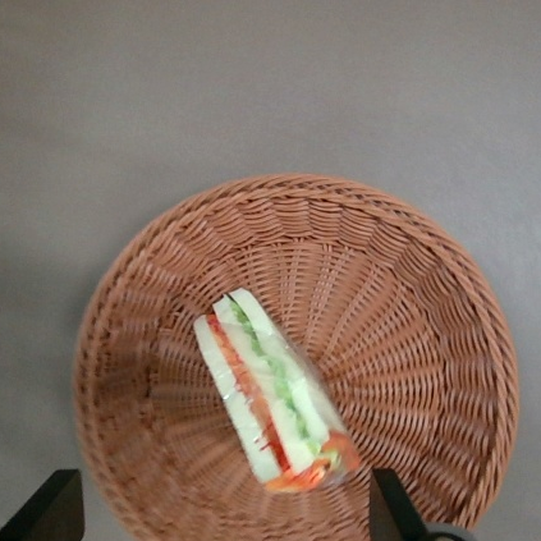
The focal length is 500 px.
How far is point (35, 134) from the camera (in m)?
0.367
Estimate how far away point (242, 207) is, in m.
0.316
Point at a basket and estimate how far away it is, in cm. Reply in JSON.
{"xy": [411, 308], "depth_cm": 35.2}
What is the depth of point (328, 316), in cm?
35.6
